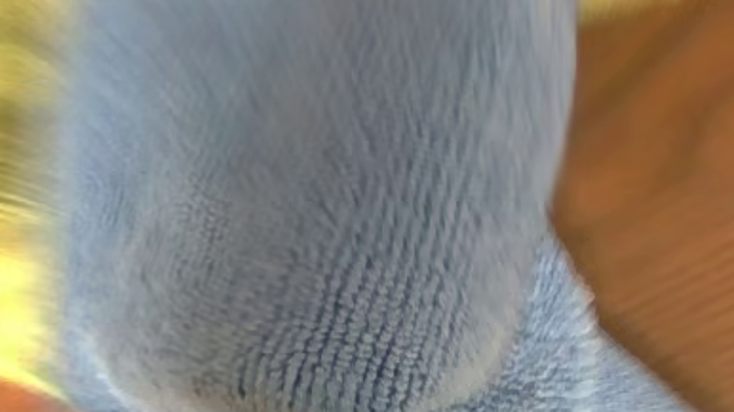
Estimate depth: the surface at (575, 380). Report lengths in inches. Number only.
6.3

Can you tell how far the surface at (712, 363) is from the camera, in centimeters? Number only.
17.4

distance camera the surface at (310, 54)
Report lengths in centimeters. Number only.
12.9

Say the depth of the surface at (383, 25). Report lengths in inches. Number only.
5.0

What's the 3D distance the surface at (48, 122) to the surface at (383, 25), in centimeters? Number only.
7.8

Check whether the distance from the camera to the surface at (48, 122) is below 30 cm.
yes

